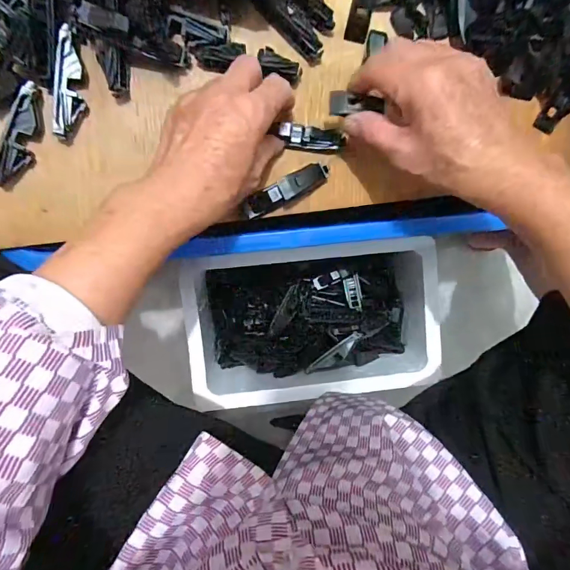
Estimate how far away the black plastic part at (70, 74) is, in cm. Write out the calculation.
Edge pixels: (66, 23), (65, 139)
Physical size ≈ 9.1 cm
Apparent size = √((66 - 65)² + (139 - 23)²) = 116 px
Focal length ≈ 390 px
Distance from the camera = focal length · physical size / apparent size = 390 · 9.1 / 116 = 30.6 cm
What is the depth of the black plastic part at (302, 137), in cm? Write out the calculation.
Edge pixels: (268, 133), (345, 143)
Physical size ≈ 6.4 cm
Apparent size = √((345 - 268)² + (143 - 133)²) = 78 px
Distance from the camera = focal length · physical size / apparent size = 390 · 6.4 / 78 = 32.0 cm
